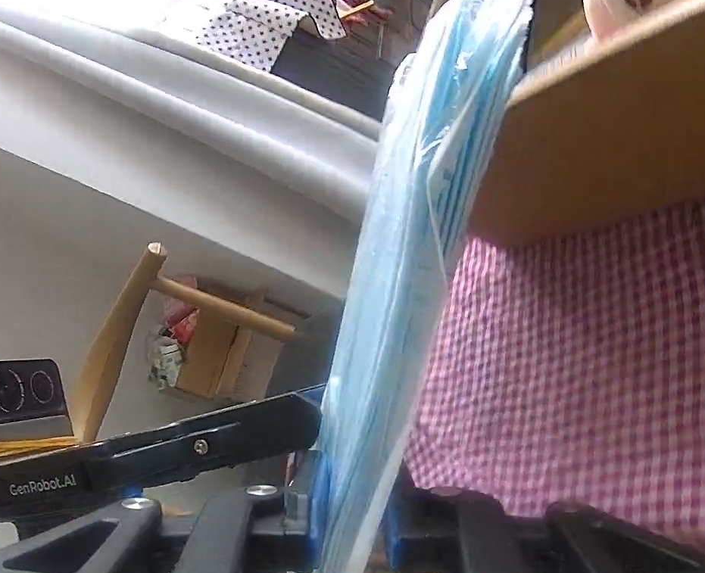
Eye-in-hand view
Am I right that the spot at (x=10, y=155) is closer to the camera than the spot at (x=497, y=568), or not? Write 1 for yes and 0 for no. Answer: 0
Tell me how far it is between the spot at (x=340, y=199) and the spot at (x=542, y=229). Answer: 104.0 cm
Depth-wise, how much farther is the spot at (x=542, y=229) than the spot at (x=631, y=110)? Answer: 15.1 cm
Which object lies further away from the lens, the spot at (x=425, y=559) or the spot at (x=340, y=199)? Answer: the spot at (x=340, y=199)
The spot at (x=436, y=562) is how far from the camera? Answer: 9.1 cm
